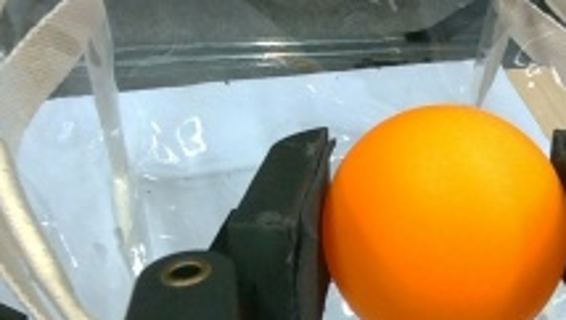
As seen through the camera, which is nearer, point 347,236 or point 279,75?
point 347,236

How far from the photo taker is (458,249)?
78 millimetres

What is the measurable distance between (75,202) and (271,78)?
0.164 metres

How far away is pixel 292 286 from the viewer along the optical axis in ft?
0.238

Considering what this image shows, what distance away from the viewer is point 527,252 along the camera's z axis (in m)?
0.078

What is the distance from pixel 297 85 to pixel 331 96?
0.028m

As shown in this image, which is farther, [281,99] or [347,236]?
[281,99]

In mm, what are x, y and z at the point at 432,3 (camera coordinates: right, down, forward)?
(93, -98, 347)

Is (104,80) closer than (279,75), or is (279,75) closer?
(104,80)

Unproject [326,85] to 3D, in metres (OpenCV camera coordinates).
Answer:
(0.035, -0.058, 0.454)

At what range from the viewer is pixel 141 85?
17.01 inches

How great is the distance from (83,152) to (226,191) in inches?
3.68

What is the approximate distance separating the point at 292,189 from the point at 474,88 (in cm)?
32.2

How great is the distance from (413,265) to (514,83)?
1.498 ft

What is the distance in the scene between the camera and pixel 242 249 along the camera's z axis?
0.073m

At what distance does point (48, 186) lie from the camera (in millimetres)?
381

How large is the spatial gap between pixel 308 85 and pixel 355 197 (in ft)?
1.215

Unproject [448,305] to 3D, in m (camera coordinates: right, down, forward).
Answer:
(0.023, 0.021, 0.079)

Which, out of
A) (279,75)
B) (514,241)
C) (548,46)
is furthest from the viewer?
(279,75)

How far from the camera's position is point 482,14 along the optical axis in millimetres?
316

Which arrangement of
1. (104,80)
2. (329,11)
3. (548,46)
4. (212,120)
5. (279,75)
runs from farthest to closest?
(279,75)
(212,120)
(329,11)
(104,80)
(548,46)

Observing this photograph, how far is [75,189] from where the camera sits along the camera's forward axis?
0.382 m

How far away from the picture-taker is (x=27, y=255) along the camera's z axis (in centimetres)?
12.9
